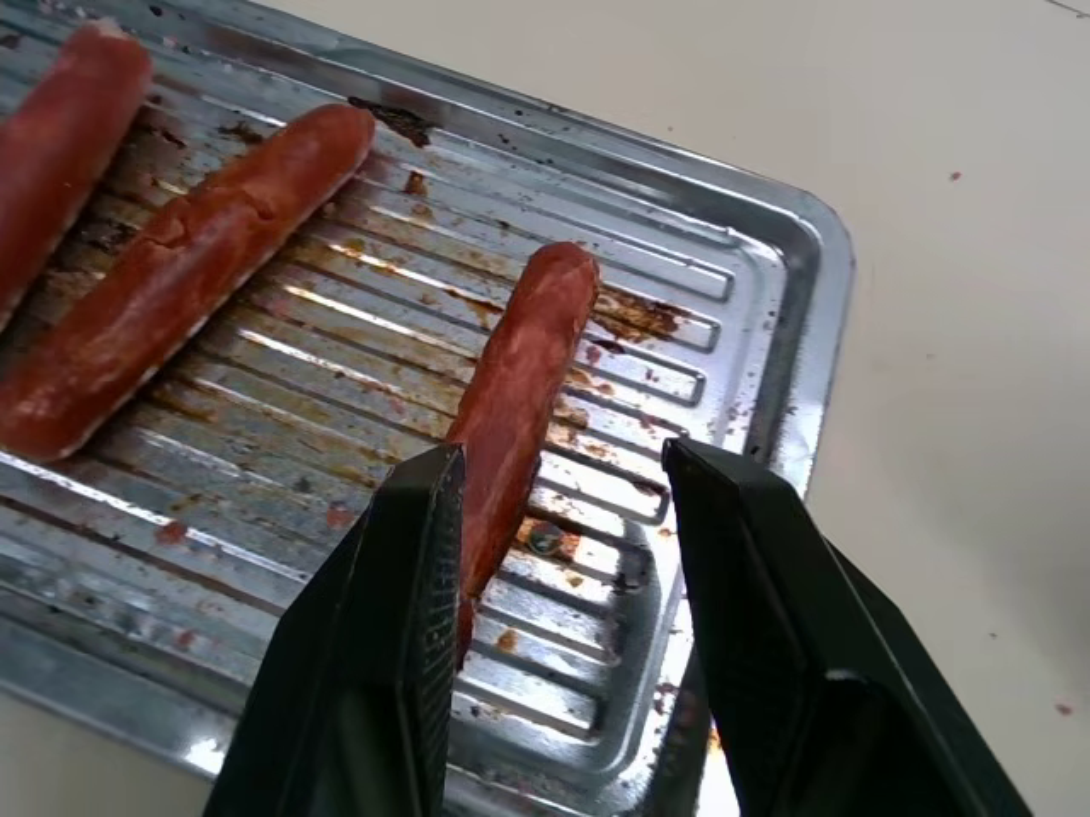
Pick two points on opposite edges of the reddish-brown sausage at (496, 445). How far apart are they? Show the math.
Actual span: about 1.8 cm
Edges: (450, 430), (538, 459)
Span in pixels = sqrt((538 - 450)^2 + (459 - 430)^2) = 93 px
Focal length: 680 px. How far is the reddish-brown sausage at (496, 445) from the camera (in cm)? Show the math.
Distance = focal length * actual span / span in pixels = 680 * 1.8 / 93 = 13.2 cm
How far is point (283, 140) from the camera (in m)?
0.15
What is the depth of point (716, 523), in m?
0.08
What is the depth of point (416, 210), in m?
0.17
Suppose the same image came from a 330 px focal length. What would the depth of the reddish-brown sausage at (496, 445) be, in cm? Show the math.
Distance = focal length * actual span / span in pixels = 330 * 1.8 / 93 = 6.4 cm
